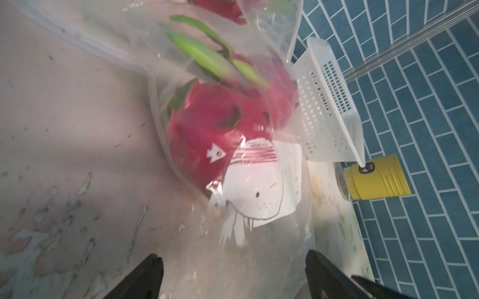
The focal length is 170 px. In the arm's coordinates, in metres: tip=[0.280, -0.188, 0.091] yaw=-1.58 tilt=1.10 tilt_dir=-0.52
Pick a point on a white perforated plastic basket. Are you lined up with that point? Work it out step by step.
White perforated plastic basket: pixel (331, 120)
Going straight down, the gripper lands at: (170, 250)
Error right in the picture ≈ 0.253 m
Error up in the picture ≈ 0.208 m
Picture right, in the arm's axes = (cos(yaw), sin(yaw)) = (cos(-1.58), sin(-1.58)) = (-0.009, -1.000)
Picture up, in the arm's axes = (-sin(yaw), cos(yaw)) = (1.000, -0.009)
Move = error right × picture right + error up × picture up = 0.253 × (-0.009, -1.000) + 0.208 × (1.000, -0.009) = (0.206, -0.255) m
Goal = tip + move = (0.280, -0.188) + (0.206, -0.255) = (0.486, -0.443) m
Length of the move = √(0.206² + (-0.255)²) = 0.328 m
Lined up (within 0.02 m)? 0.328 ≥ 0.02, so no
